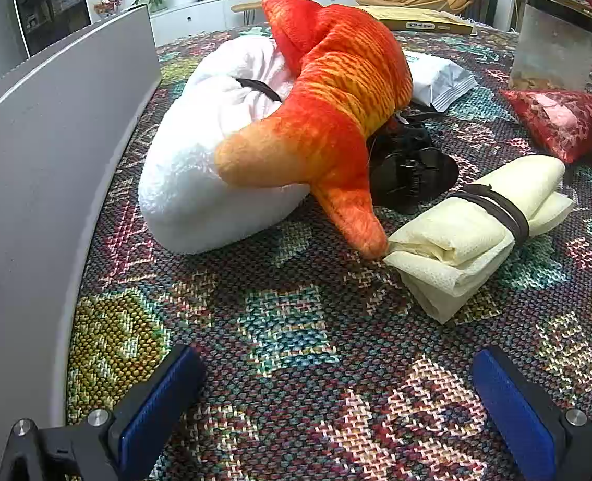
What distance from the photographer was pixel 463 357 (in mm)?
100

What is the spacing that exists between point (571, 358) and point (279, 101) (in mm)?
175

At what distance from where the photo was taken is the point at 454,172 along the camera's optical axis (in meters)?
0.137

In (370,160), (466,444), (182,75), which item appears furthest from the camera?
(182,75)

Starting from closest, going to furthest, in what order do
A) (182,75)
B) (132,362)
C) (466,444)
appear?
1. (466,444)
2. (132,362)
3. (182,75)

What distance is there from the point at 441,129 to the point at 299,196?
13.1 centimetres

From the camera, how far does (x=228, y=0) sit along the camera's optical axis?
79.73 inches

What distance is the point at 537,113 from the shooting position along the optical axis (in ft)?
0.537

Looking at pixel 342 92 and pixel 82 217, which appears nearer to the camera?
pixel 342 92

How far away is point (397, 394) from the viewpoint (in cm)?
9.4

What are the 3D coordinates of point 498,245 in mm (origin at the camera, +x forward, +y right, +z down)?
(101, 73, 1)

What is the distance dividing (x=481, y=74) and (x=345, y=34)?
0.240m

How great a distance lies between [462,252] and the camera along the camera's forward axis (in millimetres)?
96

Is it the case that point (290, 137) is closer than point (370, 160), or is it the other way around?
point (290, 137)

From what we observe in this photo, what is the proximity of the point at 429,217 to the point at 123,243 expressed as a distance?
5.81 inches

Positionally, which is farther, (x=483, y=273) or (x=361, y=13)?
(x=361, y=13)

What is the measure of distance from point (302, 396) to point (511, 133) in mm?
230

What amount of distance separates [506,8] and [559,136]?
2587 mm

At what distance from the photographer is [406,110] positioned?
21.6 cm

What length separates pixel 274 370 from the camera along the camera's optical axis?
0.346ft

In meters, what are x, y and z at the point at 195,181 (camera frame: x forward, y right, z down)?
(0.097, -0.032, -0.019)

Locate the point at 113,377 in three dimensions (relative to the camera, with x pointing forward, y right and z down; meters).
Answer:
(0.107, -0.076, 0.053)

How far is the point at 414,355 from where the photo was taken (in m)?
0.103
